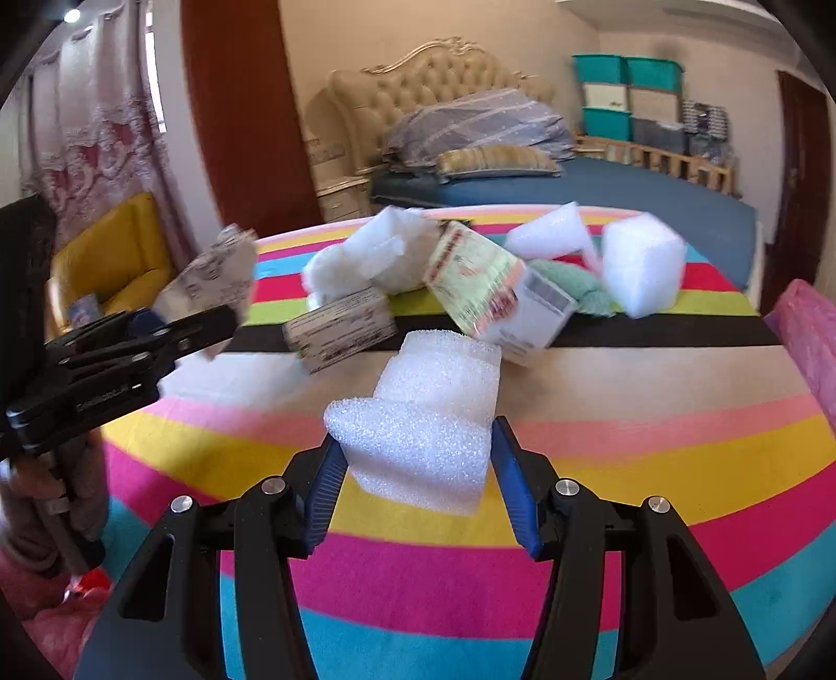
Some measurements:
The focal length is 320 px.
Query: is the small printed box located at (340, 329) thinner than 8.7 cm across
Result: Yes
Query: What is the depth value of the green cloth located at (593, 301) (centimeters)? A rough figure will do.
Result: I'd estimate 22 cm.
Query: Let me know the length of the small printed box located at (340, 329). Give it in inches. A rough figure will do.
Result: 3 in, roughly.
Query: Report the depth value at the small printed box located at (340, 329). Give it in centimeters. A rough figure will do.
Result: Looks like 21 cm.
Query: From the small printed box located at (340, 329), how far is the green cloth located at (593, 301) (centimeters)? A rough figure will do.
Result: I get 18 cm.
